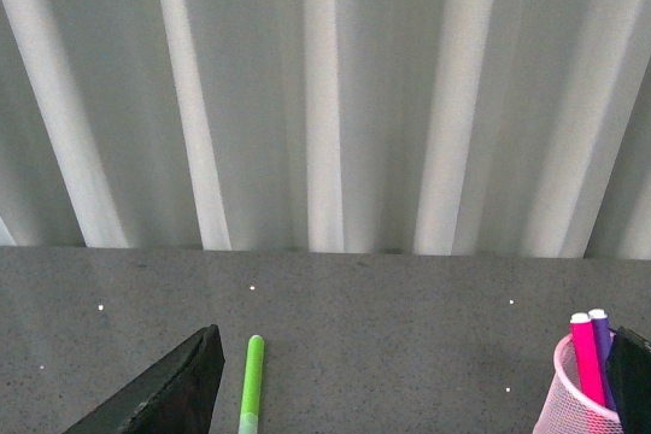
What is the distance between the camera and the purple pen seen at (599, 320), in centimeters? Leave out the unit. 33.8
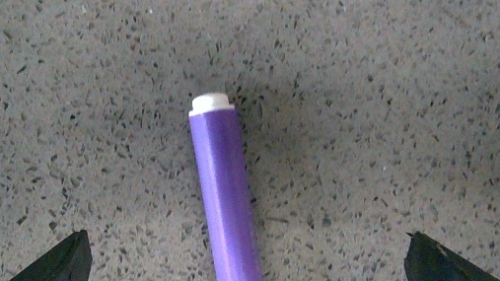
What is the distance between the camera and the purple pen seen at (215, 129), in centimeters? Leave out the unit. 12.6
